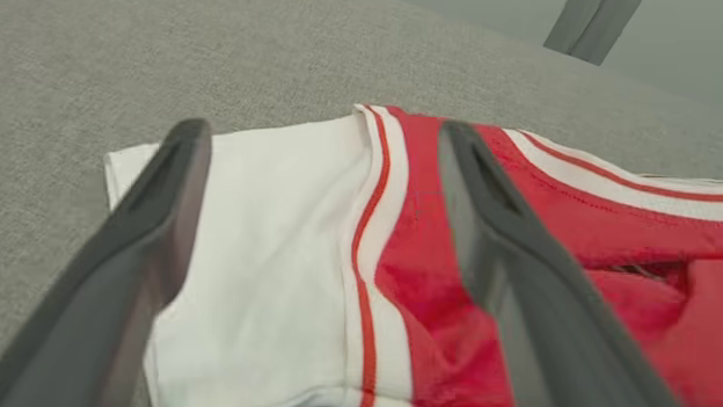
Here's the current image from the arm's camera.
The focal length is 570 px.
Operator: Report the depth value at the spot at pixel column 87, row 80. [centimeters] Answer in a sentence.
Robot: In camera coordinates, the spot at pixel column 87, row 80 has a depth of 25.3 centimeters.
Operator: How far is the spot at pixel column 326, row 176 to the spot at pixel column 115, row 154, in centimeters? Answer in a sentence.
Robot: A string stretched from the spot at pixel column 326, row 176 to the spot at pixel column 115, row 154 would measure 8.8 centimeters.
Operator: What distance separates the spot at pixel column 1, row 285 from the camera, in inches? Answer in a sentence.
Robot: Looking through the camera, the spot at pixel column 1, row 285 is about 7.1 inches away.
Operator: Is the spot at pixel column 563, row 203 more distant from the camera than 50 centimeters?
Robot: no
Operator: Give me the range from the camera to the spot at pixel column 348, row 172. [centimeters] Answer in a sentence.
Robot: The camera is separated from the spot at pixel column 348, row 172 by 24.3 centimeters.
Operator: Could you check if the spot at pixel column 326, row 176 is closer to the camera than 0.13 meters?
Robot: no
